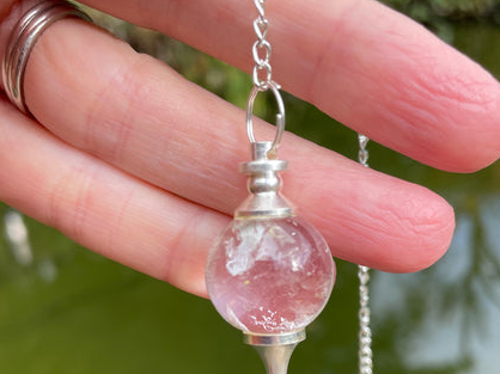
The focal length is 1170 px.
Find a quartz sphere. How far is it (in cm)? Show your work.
Pixel: (269, 274)
Endpoints: (206, 277), (335, 270)
Apparent size = sqrt((335 - 206)^2 + (277 - 270)^2) = 129 px
True size ≈ 2.0 cm
Distance = focal length * true size / apparent size = 1170 * 2.0 / 129 = 18.1 cm
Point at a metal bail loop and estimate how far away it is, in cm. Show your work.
Pixel: (279, 115)
Endpoints: (264, 84), (270, 157)
Apparent size = sqrt((270 - 264)^2 + (157 - 84)^2) = 73 px
True size ≈ 1.1 cm
Distance = focal length * true size / apparent size = 1170 * 1.1 / 73 = 17.6 cm
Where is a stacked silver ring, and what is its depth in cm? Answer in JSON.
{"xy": [29, 41], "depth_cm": 20.4}
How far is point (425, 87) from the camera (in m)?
0.175
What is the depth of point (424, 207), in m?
0.185
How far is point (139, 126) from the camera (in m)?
0.201
